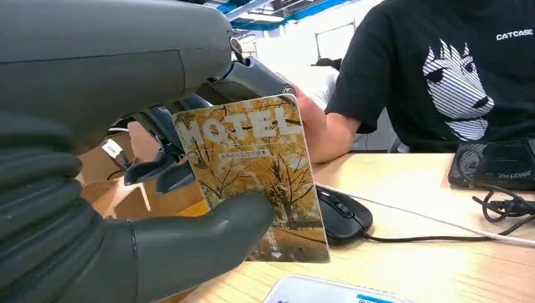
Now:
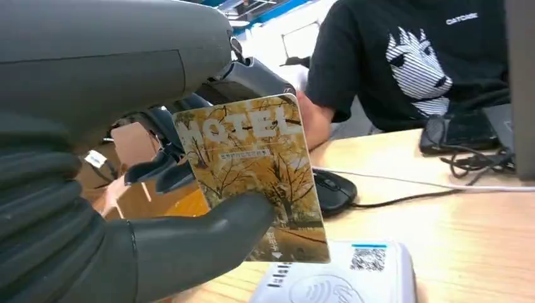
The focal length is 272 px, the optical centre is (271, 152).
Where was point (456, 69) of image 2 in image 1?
[501, 89]
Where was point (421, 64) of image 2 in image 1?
[460, 81]
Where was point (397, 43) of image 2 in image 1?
[437, 57]
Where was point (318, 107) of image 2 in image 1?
[342, 117]
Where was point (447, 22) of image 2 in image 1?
[497, 37]
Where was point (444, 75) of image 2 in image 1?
[485, 95]
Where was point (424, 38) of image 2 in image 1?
[468, 54]
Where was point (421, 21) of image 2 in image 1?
[468, 34]
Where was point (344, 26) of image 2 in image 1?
[381, 34]
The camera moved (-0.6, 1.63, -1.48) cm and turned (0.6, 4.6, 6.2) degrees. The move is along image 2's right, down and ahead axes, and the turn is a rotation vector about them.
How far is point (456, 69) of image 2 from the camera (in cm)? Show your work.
In image 1: (501, 89)
Lens distortion: small
Corrected for the turn = (501, 89) rotated by (-0.6, -4.6, -6.2) degrees = (458, 74)
Disparity in y = 74 - 69 = 5 px, too small to triangulate
Depth ≈ 56.4 cm
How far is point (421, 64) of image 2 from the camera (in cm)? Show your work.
In image 1: (460, 81)
Lens distortion: small
Corrected for the turn = (460, 81) rotated by (-0.6, -4.6, -6.2) degrees = (421, 70)
Disparity in y = 70 - 64 = 6 px, too small to triangulate
Depth ≈ 56.6 cm
